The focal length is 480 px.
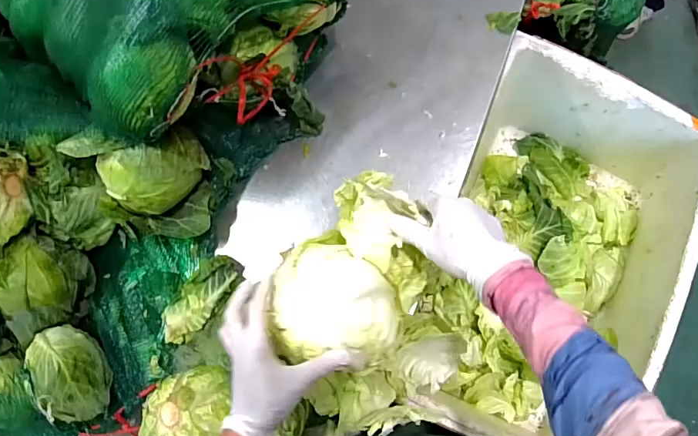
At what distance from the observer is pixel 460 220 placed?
442 millimetres

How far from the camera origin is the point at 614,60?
148.5 cm

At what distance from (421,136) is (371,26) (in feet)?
0.712

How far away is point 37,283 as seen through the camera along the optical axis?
552mm

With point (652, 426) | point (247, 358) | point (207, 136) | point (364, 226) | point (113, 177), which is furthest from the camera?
point (207, 136)

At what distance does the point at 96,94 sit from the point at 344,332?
0.384 m

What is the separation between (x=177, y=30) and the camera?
1.515 ft

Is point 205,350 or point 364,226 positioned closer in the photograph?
point 364,226

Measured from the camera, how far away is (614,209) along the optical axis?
2.998 feet

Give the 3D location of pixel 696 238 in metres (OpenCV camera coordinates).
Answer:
(0.567, 0.008, 0.624)

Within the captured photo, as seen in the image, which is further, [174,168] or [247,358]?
[174,168]

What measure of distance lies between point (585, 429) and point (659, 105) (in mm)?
649

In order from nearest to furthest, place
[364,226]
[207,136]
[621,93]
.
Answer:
[364,226] < [207,136] < [621,93]

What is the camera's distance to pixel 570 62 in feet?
2.443

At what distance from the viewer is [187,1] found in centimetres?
45.4

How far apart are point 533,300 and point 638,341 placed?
0.465 meters

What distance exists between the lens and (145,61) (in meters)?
0.459

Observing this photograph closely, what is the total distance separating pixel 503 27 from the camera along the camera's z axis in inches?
26.01

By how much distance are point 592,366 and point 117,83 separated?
52.9 centimetres

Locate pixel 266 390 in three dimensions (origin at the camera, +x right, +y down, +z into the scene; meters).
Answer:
(-0.078, 0.160, 0.418)

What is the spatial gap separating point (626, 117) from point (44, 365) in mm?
1034

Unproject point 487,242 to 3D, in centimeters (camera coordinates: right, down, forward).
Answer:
(12.8, 2.1, 42.7)

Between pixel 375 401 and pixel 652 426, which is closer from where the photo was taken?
pixel 652 426
